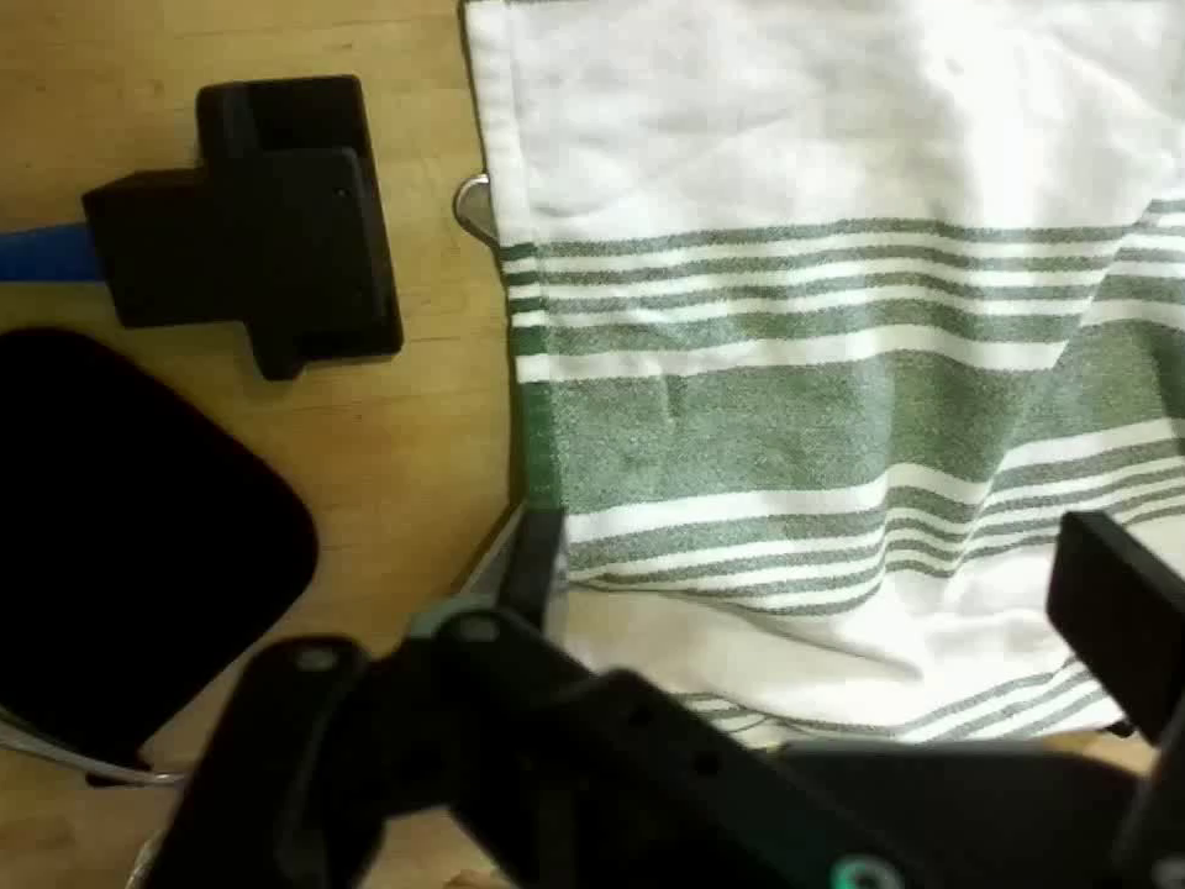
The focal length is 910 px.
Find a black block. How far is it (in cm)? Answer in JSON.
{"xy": [300, 247], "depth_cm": 29.7}
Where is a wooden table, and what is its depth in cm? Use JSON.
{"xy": [419, 457], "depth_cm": 38.3}
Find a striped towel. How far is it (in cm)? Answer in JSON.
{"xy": [765, 408], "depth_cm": 38.8}
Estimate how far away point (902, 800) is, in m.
0.09
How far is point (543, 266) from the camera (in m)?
0.35
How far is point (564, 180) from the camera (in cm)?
34.3
